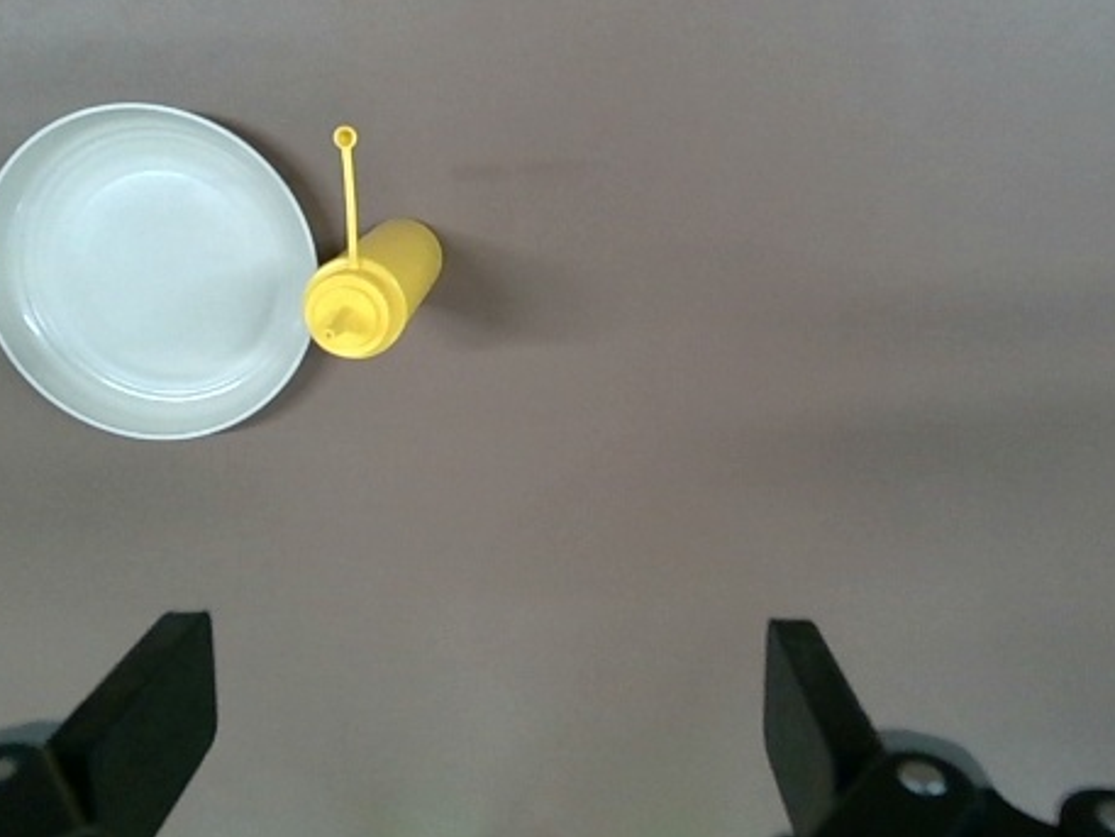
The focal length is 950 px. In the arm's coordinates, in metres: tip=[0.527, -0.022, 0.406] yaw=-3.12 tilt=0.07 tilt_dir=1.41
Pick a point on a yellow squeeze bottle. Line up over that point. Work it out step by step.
Yellow squeeze bottle: pixel (367, 294)
Going straight down, the gripper lands at: (543, 273)
Offset right in the picture ≈ -0.074 m
Offset up in the picture ≈ 0.016 m, ignoring height (the point only appears below the landing spot because of the viewpoint)
Picture right, in the arm's axes = (cos(yaw), sin(yaw)) = (cos(-3.12), sin(-3.12)) = (-1.000, -0.022)
Picture up, in the arm's axes = (-sin(yaw), cos(yaw)) = (0.022, -1.000)
Move = offset right × picture right + offset up × picture up = -0.074 × (-1.000, -0.022) + 0.016 × (0.022, -1.000) = (0.074, -0.014) m
Goal = tip + move = (0.527, -0.022) + (0.074, -0.014) = (0.601, -0.036) m
Length of the move = √(0.074² + (-0.014)²) = 0.075 m
Already lined up (within 0.02 m)? 0.075 ≥ 0.02, so no
